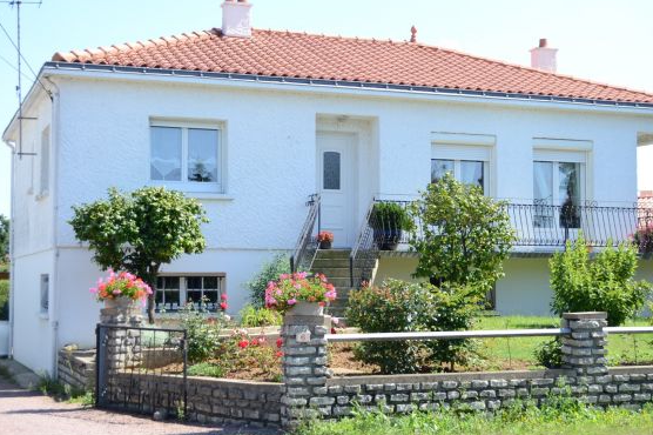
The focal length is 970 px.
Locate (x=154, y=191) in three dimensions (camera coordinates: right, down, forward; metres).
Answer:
(-2.80, -0.43, 15.87)

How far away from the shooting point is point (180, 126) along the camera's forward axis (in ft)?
58.8

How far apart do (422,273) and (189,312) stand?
383 centimetres

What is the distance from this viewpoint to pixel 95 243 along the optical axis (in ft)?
51.1

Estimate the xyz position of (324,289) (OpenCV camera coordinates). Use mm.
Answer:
(-20, 825, 11107)

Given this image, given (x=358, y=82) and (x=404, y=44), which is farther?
(x=404, y=44)

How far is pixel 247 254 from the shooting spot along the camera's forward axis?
58.8 feet

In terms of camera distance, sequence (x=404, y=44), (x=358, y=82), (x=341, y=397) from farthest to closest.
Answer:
(x=404, y=44) > (x=358, y=82) > (x=341, y=397)

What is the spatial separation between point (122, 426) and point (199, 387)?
1.02 meters

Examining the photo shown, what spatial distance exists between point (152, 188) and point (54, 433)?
5.62m

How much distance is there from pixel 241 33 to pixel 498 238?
8.14 meters

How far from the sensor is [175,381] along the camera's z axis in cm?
1250

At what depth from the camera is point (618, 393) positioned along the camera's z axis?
38.8 ft

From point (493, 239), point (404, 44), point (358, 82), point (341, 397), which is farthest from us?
point (404, 44)

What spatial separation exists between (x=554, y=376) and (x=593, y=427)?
90 centimetres

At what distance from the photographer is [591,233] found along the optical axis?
67.4 ft

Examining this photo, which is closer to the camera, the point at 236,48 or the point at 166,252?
the point at 166,252

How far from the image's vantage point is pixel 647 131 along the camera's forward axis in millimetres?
21036

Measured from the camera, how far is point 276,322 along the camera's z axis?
15.6 m

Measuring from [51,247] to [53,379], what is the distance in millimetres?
2290

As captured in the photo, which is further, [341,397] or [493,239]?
[493,239]

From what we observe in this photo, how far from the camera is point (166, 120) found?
58.4ft

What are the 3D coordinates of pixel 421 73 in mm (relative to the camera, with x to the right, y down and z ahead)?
(1986, -3023, 20332)
